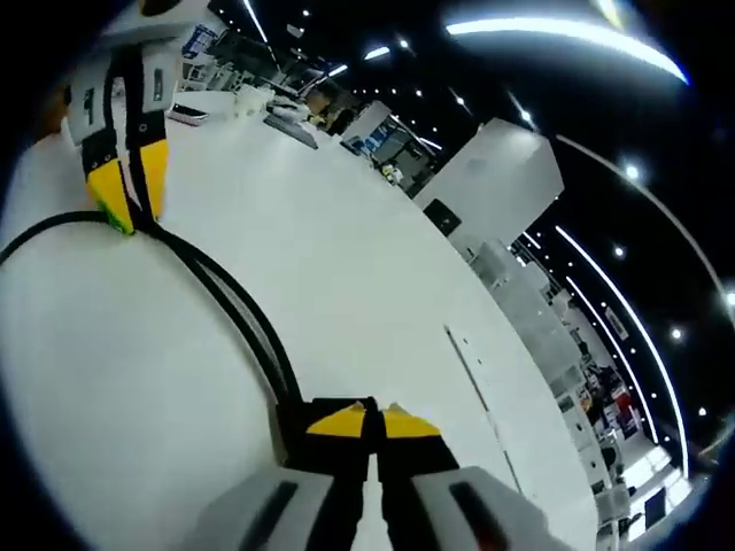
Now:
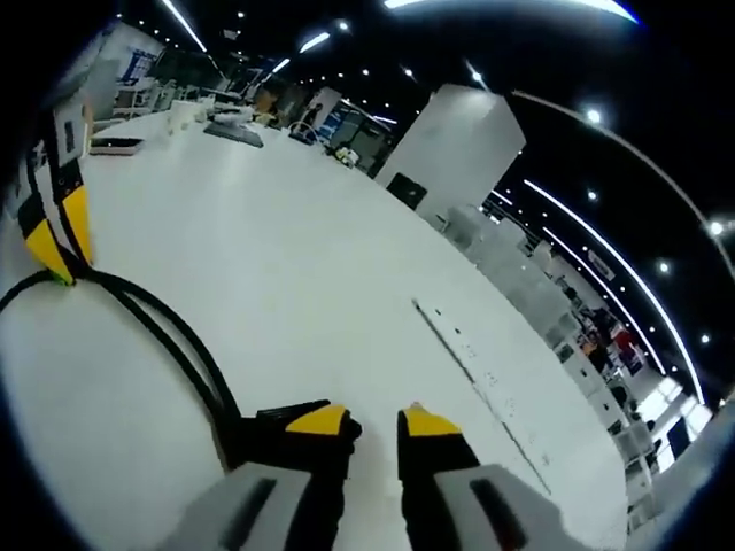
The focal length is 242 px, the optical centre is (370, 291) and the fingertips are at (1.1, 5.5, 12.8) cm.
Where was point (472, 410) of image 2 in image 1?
[481, 434]
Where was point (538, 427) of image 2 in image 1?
[532, 463]
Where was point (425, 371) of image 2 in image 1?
[450, 392]
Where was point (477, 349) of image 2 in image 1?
[492, 380]
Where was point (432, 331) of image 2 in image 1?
[458, 357]
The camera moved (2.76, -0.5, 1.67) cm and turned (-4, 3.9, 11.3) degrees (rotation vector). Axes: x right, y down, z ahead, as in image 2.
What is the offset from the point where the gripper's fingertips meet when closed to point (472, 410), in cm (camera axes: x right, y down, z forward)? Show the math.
Match in image 1: (481, 434)
Lens distortion: too large to triangulate
Estimated depth ~ 18.3 cm
Right of the camera ~ 9.1 cm
Down from the camera ~ 10.6 cm
Offset = (right, down, depth) - fingertips = (9.1, 10.6, 18.3) - (1.1, 5.5, 12.8) = (8.0, 5.1, 5.5) cm
Between the fingers? no
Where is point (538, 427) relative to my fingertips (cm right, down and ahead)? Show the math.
Match in image 1: (532, 463)
Lens distortion: too large to triangulate
Estimated depth ~ 21.1 cm
Right of the camera ~ 20.9 cm
Down from the camera ~ 17.0 cm
Offset = (right, down, depth) - fingertips = (20.9, 17.0, 21.1) - (1.1, 5.5, 12.8) = (19.8, 11.5, 8.3) cm
Between the fingers? no
